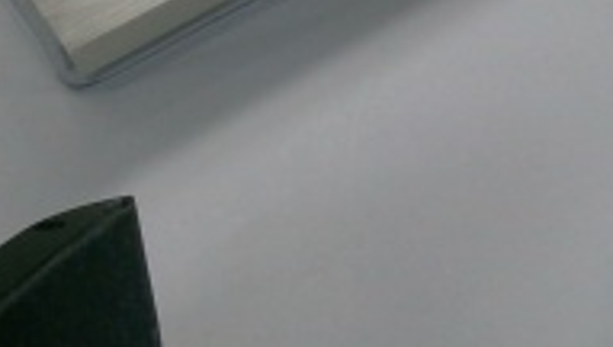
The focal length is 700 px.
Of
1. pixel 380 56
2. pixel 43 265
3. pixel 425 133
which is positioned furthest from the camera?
pixel 380 56

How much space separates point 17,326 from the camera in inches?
2.99

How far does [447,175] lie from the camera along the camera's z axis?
0.578 feet

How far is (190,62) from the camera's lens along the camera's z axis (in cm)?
22.7

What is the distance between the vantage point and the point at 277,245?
175 millimetres

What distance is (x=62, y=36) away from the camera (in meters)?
0.22

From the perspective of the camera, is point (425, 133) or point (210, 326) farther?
point (425, 133)

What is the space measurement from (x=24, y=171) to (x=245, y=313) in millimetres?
86

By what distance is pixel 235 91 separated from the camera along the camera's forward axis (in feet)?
0.70

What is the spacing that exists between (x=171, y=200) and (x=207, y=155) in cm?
1.6

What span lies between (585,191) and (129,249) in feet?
0.37

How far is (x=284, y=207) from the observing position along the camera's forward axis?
0.597 ft

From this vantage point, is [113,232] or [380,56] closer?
[113,232]

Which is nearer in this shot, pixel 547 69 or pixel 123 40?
pixel 547 69

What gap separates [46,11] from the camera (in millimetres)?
234

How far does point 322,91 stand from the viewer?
206mm

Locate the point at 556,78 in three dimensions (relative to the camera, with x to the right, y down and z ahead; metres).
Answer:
(0.070, -0.027, 0.189)

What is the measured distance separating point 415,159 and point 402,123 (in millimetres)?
13

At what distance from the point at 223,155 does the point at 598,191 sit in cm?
10.0

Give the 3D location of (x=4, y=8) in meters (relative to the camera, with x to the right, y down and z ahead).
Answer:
(-0.101, -0.056, 0.268)

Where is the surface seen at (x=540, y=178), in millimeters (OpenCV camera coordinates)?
(59, 1, 169)

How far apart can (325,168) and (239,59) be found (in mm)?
55

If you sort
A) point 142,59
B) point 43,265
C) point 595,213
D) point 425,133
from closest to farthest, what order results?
point 43,265
point 595,213
point 425,133
point 142,59
